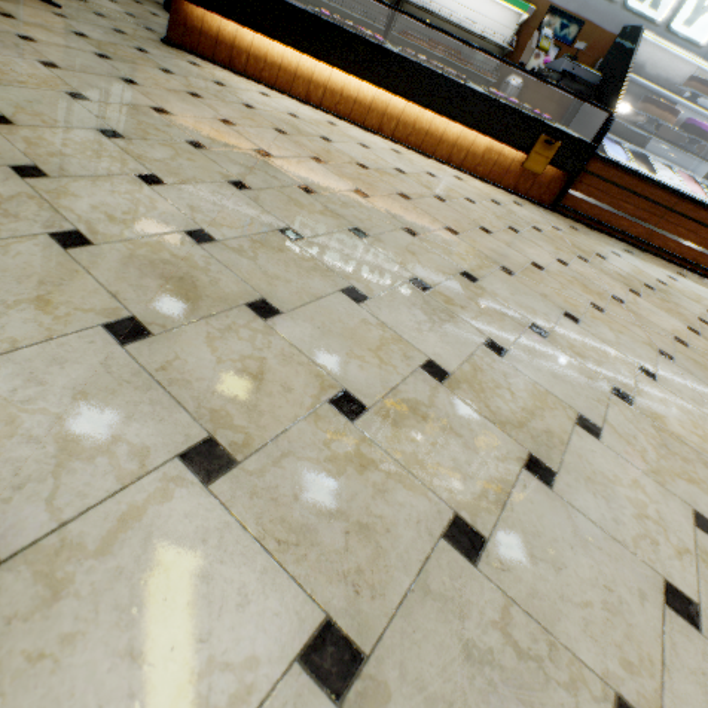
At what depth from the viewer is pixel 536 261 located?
10.5ft

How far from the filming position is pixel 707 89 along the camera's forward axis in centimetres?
451

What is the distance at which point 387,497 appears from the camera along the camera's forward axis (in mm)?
1171

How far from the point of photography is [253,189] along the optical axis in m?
2.25

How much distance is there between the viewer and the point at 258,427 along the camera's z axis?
1.17m

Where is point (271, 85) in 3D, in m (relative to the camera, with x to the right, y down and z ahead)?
(-0.76, -2.47, 4.14)

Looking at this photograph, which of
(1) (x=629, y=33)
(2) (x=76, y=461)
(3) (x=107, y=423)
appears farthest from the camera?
(1) (x=629, y=33)

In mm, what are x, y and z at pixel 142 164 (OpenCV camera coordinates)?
(-927, -834, 1984)

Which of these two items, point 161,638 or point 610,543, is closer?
point 161,638

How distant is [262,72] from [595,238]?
3.49 m

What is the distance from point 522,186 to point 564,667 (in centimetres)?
446

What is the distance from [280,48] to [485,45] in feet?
19.5

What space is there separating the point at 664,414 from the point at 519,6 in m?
8.11

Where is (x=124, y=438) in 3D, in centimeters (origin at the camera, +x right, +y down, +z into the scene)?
(-48, 17, 100)

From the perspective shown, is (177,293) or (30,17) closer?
(177,293)

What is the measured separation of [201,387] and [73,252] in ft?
2.05

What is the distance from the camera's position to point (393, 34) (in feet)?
26.6

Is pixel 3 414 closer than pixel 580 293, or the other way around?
pixel 3 414

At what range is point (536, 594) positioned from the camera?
1142 mm

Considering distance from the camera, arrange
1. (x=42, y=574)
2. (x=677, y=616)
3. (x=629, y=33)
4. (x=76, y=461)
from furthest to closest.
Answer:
1. (x=629, y=33)
2. (x=677, y=616)
3. (x=76, y=461)
4. (x=42, y=574)

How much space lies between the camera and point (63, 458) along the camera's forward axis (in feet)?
3.00

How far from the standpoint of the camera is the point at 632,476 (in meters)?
1.67

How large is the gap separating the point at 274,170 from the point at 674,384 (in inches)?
93.1
